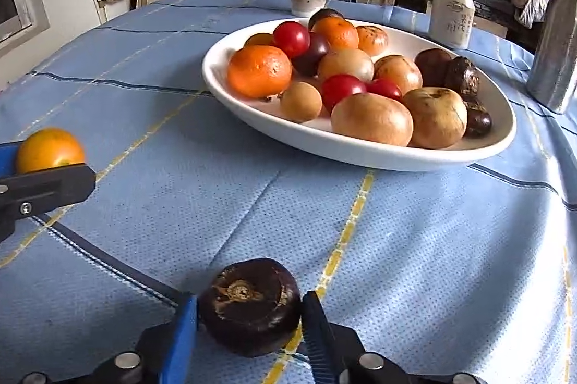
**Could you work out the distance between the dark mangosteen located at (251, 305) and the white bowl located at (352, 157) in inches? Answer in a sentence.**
A straight line from the dark mangosteen to the white bowl would be 3.7 inches long.

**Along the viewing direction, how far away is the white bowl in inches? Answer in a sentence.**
The distance between the lens and the white bowl is 6.2 inches.

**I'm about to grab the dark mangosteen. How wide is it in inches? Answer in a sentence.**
The dark mangosteen is roughly 1.5 inches across.

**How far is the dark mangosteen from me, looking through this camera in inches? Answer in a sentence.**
The range from the camera to the dark mangosteen is 4.5 inches.

